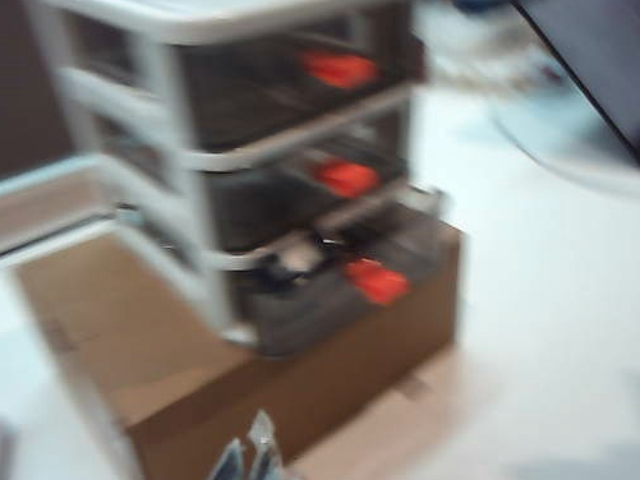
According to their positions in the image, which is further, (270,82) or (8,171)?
(8,171)

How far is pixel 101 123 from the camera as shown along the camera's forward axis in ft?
1.075

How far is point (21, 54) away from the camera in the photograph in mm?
582

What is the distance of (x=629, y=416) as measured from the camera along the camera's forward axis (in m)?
0.353

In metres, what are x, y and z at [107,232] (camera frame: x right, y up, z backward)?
(-0.141, 0.005, -0.384)

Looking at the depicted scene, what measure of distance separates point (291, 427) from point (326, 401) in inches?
1.02

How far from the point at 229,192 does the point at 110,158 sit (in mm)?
117

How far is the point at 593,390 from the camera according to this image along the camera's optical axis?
370 millimetres

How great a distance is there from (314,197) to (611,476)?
0.222 metres

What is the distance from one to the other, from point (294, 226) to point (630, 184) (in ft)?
1.432

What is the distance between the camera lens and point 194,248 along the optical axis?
0.272 metres

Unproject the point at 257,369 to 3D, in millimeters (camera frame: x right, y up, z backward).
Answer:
(-32, -66, -296)

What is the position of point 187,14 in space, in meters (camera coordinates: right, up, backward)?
(-0.048, 0.081, -0.208)

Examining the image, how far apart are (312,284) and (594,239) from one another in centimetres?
32.5

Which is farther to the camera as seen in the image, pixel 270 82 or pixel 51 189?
pixel 51 189

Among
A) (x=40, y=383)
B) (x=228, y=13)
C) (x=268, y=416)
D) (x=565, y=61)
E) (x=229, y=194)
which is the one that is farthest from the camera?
(x=565, y=61)

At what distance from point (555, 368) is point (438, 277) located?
0.323ft

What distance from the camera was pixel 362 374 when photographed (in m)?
0.357

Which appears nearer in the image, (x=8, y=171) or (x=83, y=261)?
(x=83, y=261)

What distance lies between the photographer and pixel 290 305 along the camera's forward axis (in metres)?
0.277

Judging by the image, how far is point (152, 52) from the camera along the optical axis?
0.219m

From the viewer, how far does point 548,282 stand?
45.9cm

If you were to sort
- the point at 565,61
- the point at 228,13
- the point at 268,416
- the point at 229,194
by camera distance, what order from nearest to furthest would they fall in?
1. the point at 228,13
2. the point at 229,194
3. the point at 268,416
4. the point at 565,61
